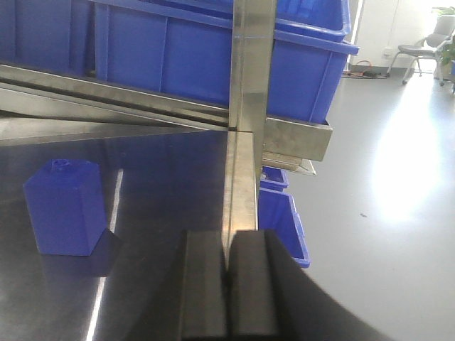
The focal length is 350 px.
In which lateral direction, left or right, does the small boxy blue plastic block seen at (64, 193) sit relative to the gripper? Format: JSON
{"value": "left"}
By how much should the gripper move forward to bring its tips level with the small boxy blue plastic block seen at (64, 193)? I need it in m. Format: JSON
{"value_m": 0.160}
